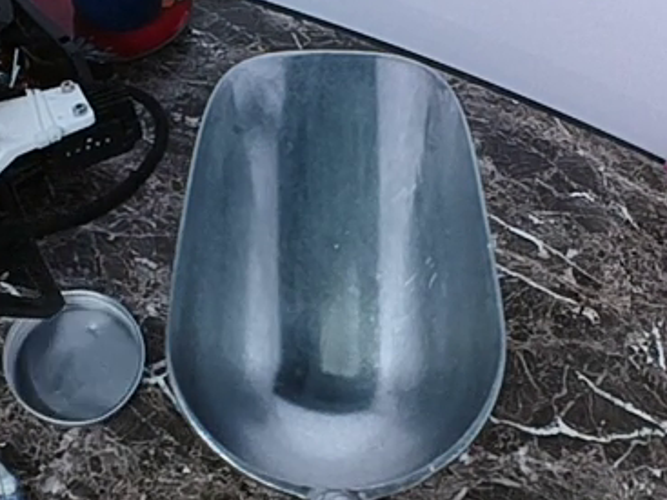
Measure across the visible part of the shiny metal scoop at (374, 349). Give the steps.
True size ≈ 5.6 cm
Edges: (168, 349), (504, 349)
Apparent size = 504 - 168 = 336 px
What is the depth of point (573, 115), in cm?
61.7
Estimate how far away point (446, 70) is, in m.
0.599
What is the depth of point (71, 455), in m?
0.315
